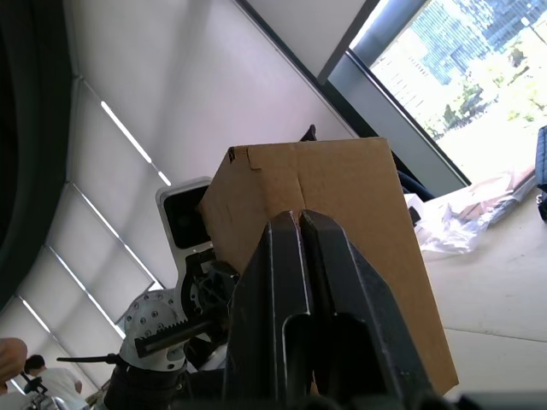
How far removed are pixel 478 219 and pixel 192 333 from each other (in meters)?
0.495

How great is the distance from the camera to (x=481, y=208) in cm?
54.0

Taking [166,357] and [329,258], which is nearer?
[329,258]

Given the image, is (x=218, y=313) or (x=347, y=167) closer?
(x=347, y=167)

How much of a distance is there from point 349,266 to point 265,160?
0.058 meters

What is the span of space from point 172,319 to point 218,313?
0.105 meters

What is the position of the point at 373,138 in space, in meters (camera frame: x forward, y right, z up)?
(0.139, 0.041, 0.027)

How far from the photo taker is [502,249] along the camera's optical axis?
443 millimetres

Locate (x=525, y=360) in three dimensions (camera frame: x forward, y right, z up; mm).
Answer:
(285, 215, -135)

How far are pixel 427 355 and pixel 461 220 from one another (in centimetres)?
51.5

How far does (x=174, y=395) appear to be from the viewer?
0.306m

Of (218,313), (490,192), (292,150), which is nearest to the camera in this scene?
(292,150)

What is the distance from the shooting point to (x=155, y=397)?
287 mm

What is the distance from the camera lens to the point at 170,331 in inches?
8.02

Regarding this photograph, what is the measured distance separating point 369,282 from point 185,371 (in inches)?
12.21

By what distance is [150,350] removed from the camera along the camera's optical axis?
0.197 metres

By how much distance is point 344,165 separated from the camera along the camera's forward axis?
0.129 m

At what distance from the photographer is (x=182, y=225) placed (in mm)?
233

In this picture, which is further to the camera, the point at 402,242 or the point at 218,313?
the point at 218,313

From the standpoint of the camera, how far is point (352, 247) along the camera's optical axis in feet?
0.242

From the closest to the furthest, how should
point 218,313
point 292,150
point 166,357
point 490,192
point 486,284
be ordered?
point 292,150
point 218,313
point 166,357
point 486,284
point 490,192

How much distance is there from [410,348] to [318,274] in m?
0.021

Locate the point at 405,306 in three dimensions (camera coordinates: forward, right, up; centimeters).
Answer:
(12.5, 4.9, -3.8)
